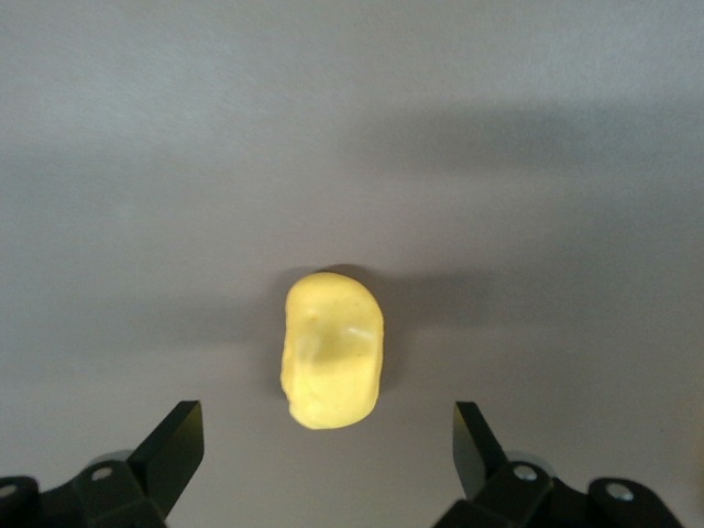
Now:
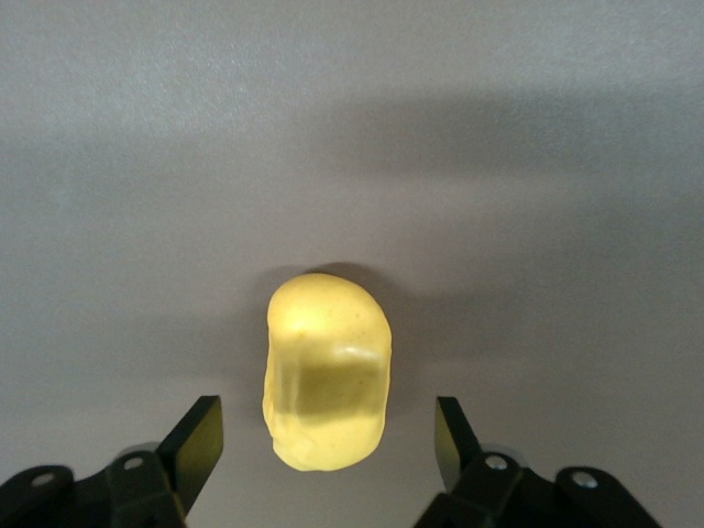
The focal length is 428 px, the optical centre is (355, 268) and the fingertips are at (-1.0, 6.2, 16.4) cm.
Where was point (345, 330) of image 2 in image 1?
[347, 315]
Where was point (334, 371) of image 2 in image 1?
[338, 347]
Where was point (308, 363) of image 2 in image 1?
[318, 341]
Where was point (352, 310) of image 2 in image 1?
[352, 301]
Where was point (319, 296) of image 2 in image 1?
[327, 290]
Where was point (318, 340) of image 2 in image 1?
[326, 323]
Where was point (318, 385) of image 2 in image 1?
[325, 358]
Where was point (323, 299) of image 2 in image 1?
[330, 293]
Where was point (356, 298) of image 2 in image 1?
[356, 291]
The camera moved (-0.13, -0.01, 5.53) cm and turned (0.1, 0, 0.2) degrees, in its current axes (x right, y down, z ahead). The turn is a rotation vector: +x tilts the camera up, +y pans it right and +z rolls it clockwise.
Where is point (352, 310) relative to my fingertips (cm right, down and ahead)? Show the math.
In image 1: (352, 301)
Lens distortion: small
With the camera's turn undone = (352, 301) rotated by (-0.1, 0, -0.2) degrees = (352, 302)
Parallax in y = 302 − 310 = -8 px, too small to triangulate
Depth ≈ 17.3 cm
Right of the camera = (x − centre x) × depth / focal length = (352 − 355) × 17.3 / 428 = -0.1 cm
Down from the camera = (y − centre y) × depth / focal length = (310 − 268) × 17.3 / 428 = 1.7 cm
Offset = (right, down, depth) − fingertips = (-0.1, 1.7, 17.3) − (-1.0, 6.2, 16.4) = (0.9, -4.5, 0.9) cm
Would closing now pinch that exact spot? no
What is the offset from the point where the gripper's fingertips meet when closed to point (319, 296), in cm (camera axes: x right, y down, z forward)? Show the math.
In image 1: (327, 290)
Lens distortion: small
With the camera's turn undone = (327, 290) rotated by (-0.1, 0, -0.2) degrees = (327, 291)
Parallax in x = 327 − 319 = 8 px, too small to triangulate
Depth ≈ 17.4 cm
Right of the camera = (x − centre x) × depth / focal length = (319 − 355) × 17.4 / 428 = -1.5 cm
Down from the camera = (y − centre y) × depth / focal length = (296 − 268) × 17.4 / 428 = 1.1 cm
Offset = (right, down, depth) − fingertips = (-1.5, 1.1, 17.4) − (-1.0, 6.2, 16.4) = (-0.5, -5.1, 1.0) cm
Would closing now pinch that exact spot? no
